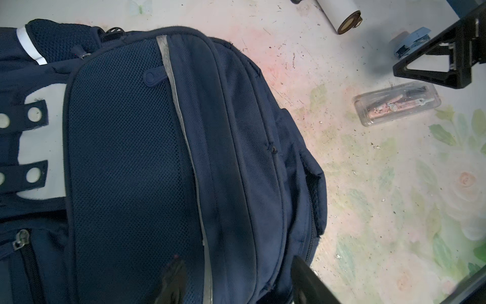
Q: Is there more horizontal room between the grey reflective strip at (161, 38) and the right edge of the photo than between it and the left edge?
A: yes
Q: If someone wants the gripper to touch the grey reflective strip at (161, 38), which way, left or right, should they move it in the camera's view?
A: left
